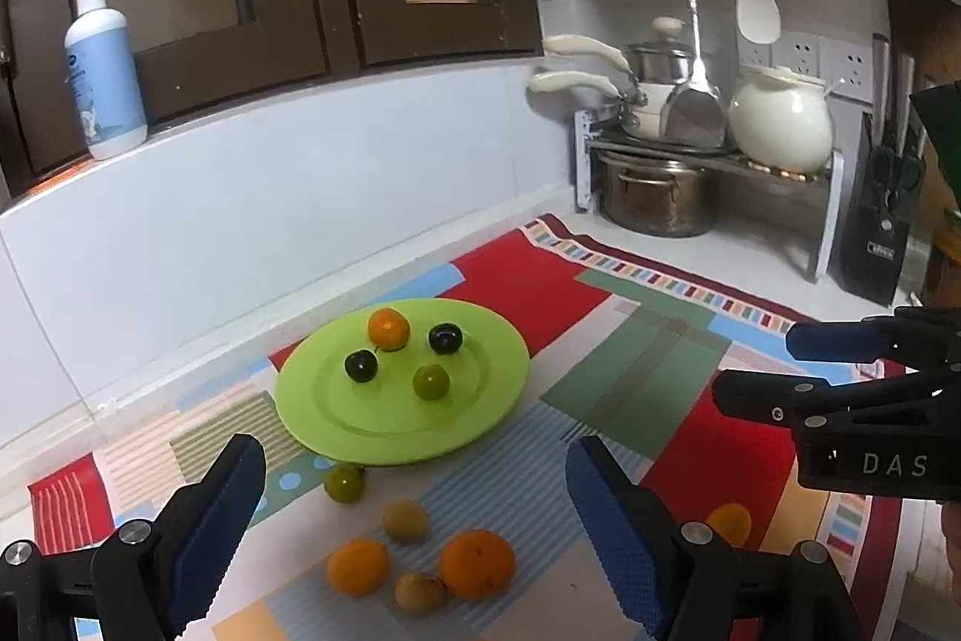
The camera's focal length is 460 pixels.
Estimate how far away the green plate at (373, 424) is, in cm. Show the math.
Physical size ≈ 21.5 cm
Edge pixels: (277, 409), (528, 355)
Size in pixels = √((528 − 277)² + (409 − 355)²) = 257 px
Depth = focal length × physical size ÷ size in pixels = 460 × 21.5 ÷ 257 = 38.5 cm
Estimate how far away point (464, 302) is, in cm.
49.5
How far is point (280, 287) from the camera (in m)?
0.441
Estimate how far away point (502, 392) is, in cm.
34.6
